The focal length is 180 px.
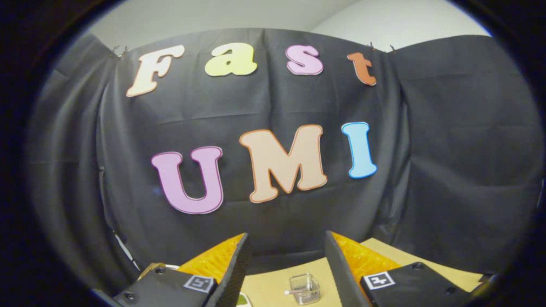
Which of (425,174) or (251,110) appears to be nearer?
(251,110)

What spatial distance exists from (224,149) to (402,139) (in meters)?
1.05

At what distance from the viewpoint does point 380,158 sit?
0.86m

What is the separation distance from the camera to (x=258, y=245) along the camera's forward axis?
65.5cm

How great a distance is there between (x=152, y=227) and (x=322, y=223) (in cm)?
77.0

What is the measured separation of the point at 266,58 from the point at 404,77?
1093 millimetres

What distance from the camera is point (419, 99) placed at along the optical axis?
0.89 m

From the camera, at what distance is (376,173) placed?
83.2 centimetres

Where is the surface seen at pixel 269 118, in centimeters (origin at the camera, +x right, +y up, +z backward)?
(-1.8, 17.0, -72.9)

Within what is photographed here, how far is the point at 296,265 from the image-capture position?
673mm

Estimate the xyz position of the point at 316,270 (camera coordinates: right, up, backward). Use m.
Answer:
(0.156, -0.514, -0.525)

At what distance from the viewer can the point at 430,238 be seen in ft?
2.14

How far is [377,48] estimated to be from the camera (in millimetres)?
1220

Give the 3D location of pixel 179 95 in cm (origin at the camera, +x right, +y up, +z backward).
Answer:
(-40.5, 28.5, -64.4)

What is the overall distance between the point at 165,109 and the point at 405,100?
149.3 centimetres

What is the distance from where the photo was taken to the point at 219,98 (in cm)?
68.8

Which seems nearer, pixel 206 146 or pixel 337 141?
pixel 206 146

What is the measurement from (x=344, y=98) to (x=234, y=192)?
766mm

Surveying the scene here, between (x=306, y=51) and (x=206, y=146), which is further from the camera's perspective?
(x=306, y=51)

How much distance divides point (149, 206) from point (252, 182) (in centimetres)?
46.5

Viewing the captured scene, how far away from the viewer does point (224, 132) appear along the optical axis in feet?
2.23
